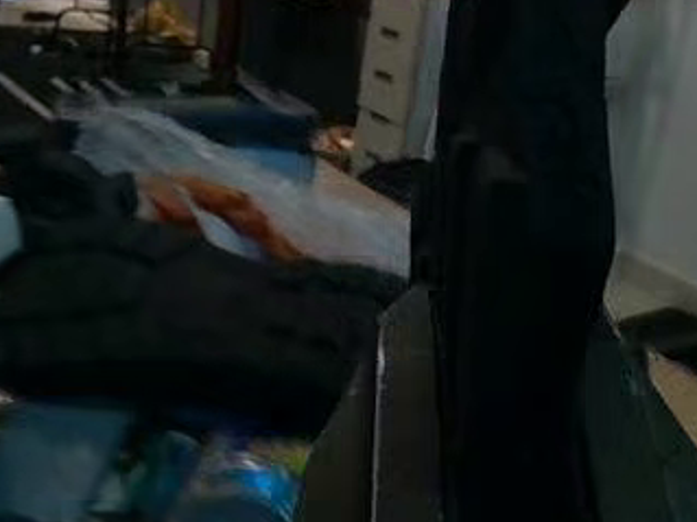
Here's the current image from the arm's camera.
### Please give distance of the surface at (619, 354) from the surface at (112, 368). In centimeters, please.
36.5

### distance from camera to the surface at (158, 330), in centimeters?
42.7

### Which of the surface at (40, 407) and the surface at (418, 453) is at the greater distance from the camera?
surface at (40, 407)

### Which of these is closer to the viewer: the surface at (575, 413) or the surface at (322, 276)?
surface at (575, 413)

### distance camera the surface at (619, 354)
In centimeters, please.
8.2

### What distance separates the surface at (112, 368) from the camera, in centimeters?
42.0

